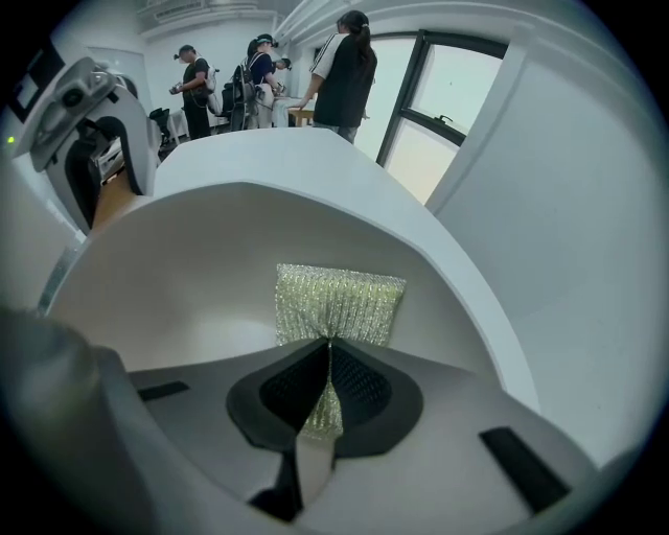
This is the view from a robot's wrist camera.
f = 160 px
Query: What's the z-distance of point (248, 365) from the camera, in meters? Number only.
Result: 0.062
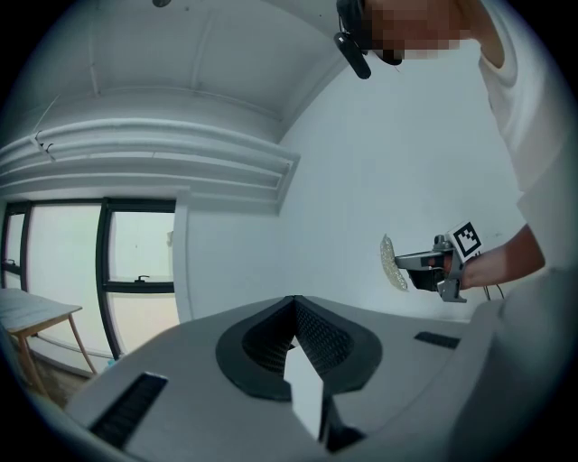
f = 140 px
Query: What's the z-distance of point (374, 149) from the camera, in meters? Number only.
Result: 0.634
